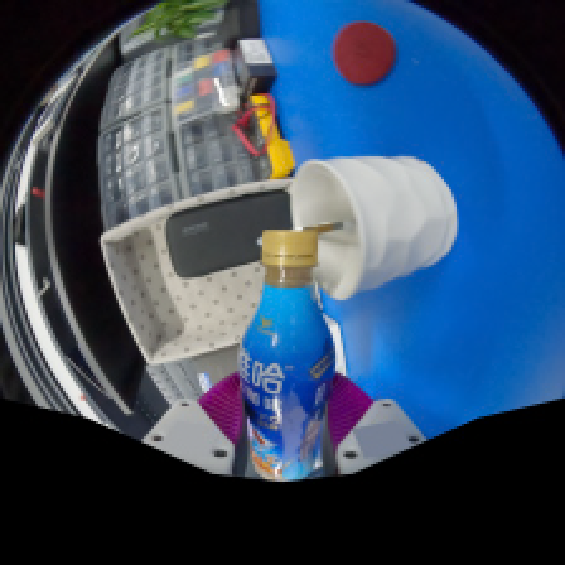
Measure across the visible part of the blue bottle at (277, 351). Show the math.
Physical size ≈ 4.4 cm
Opposite edges: (240, 351), (334, 351)
Size in pixels = 334 - 240 = 94 px
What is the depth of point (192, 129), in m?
0.34
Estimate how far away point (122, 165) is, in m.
0.31
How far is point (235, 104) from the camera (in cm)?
30.3
